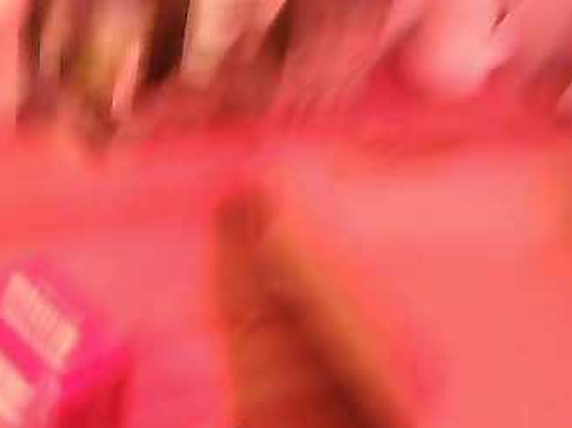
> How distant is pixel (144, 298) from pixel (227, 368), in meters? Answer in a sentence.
The straight-line distance between pixel (227, 368) and pixel (144, 298) is 0.067 meters.
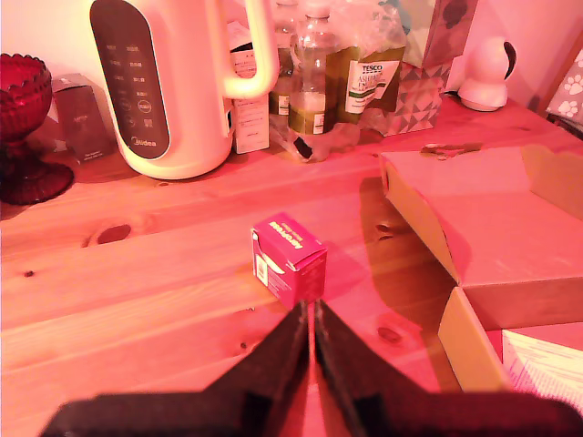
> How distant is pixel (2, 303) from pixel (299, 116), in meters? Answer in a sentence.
The straight-line distance between pixel (299, 116) and pixel (2, 303) is 0.399 meters.
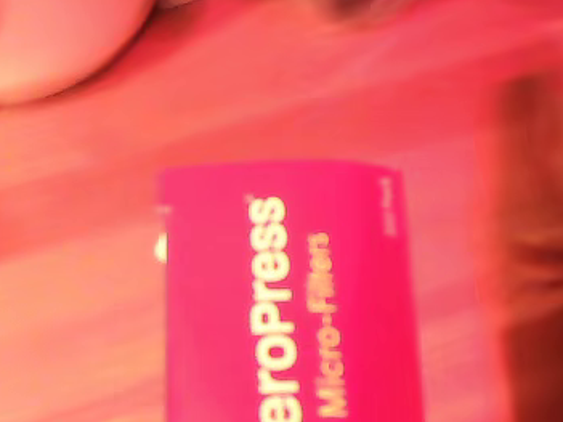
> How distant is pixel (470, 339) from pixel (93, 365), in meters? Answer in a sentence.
The straight-line distance between pixel (93, 365) and pixel (470, 339) is 0.160 meters.
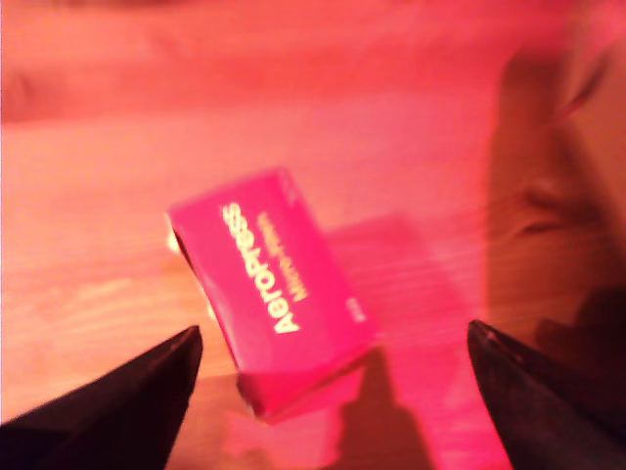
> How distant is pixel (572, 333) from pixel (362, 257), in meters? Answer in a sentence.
The straight-line distance between pixel (362, 257) and pixel (572, 333) is 0.097 meters.
